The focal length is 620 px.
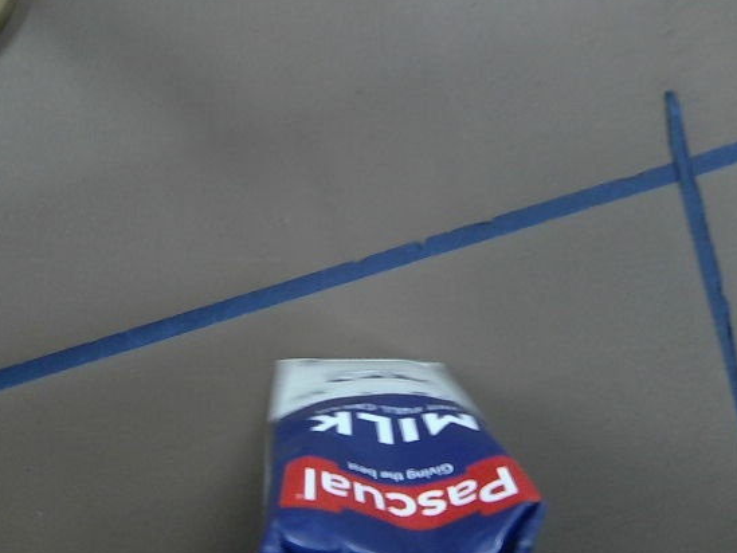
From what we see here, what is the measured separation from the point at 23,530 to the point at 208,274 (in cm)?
16.0

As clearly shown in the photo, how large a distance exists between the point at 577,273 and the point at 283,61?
17.7 cm

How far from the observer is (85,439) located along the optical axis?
0.306 metres

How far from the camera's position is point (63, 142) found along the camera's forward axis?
295mm

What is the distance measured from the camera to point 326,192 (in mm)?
303

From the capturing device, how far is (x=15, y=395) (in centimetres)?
30.3

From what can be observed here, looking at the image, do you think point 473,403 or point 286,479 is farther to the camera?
point 473,403

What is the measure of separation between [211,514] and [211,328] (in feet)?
0.311

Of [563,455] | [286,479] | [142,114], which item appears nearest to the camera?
[286,479]

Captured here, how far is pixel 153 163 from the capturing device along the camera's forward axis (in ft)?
0.977

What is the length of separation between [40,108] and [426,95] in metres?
0.184

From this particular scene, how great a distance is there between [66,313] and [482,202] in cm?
21.0

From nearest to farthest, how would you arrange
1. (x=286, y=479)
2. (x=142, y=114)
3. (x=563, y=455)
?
1. (x=286, y=479)
2. (x=142, y=114)
3. (x=563, y=455)

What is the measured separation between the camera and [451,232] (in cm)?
30.7

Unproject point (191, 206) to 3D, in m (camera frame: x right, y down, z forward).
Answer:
(-0.086, -0.034, 0.300)

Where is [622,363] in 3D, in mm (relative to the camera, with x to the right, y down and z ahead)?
(127, 44, 317)

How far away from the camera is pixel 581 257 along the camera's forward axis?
31.1 centimetres

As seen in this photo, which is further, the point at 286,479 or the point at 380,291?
the point at 380,291

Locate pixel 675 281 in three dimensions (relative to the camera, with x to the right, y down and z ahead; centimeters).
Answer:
(15.3, 0.2, 31.5)

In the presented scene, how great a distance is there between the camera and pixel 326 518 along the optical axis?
173 millimetres

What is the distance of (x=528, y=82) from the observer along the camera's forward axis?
0.303 meters

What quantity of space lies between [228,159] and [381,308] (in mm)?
104
